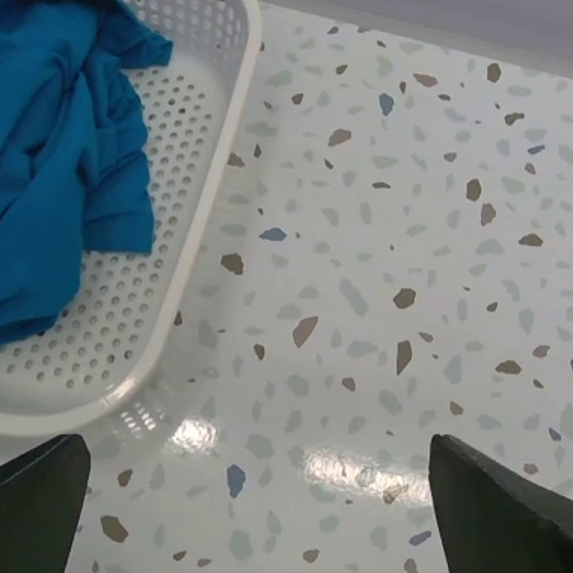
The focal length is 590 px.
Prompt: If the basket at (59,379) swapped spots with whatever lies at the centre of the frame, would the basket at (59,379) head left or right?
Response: Right

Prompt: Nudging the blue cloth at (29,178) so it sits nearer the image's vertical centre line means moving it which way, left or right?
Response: Right

